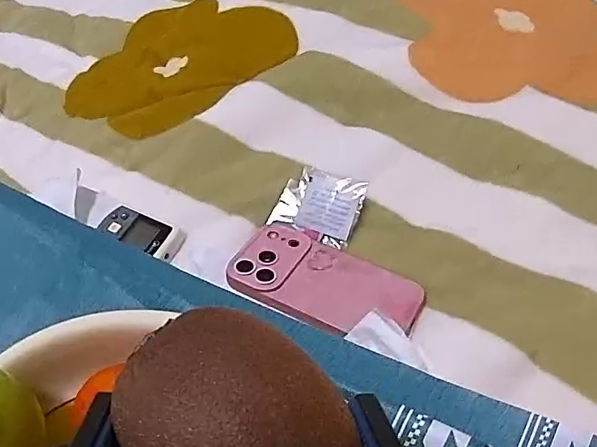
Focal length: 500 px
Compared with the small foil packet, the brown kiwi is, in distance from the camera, closer.
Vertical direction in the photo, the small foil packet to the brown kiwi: down.
